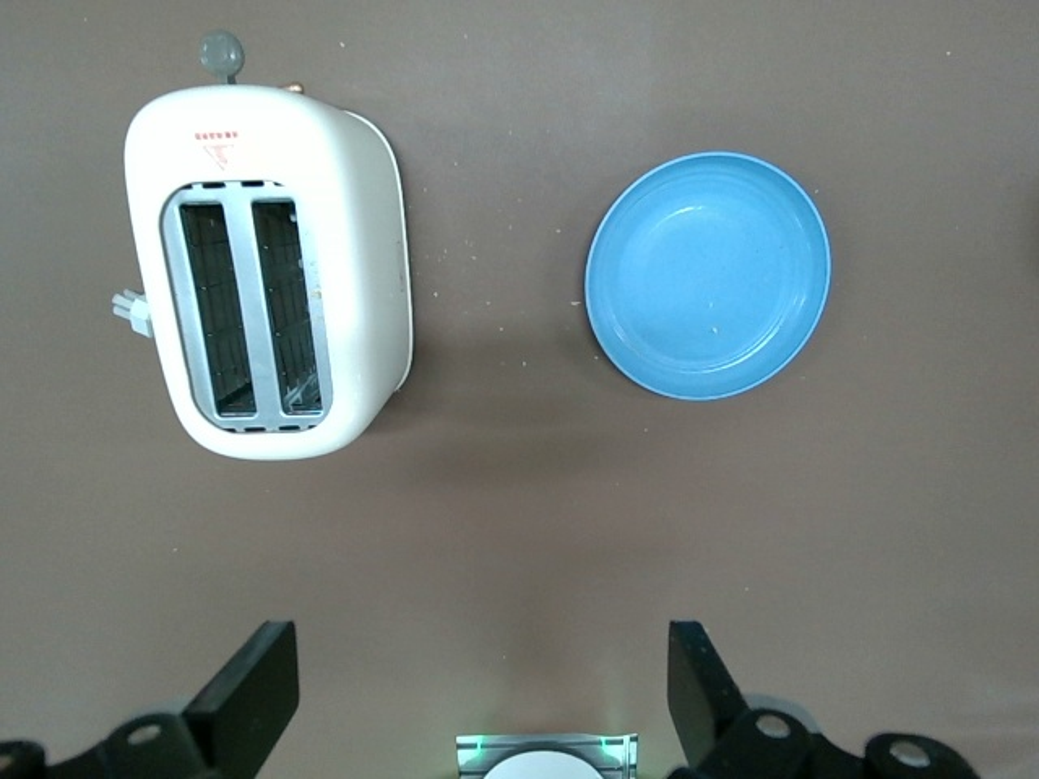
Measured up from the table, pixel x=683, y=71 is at 0 mm.
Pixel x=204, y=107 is 161 mm above the table.
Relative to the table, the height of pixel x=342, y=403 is 164 mm.
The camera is 532 mm above the table.
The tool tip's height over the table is 394 mm.
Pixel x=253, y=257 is 158 mm above the table.
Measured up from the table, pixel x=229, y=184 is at 159 mm.
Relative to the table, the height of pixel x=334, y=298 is 164 mm.
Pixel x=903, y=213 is 0 mm above the table.
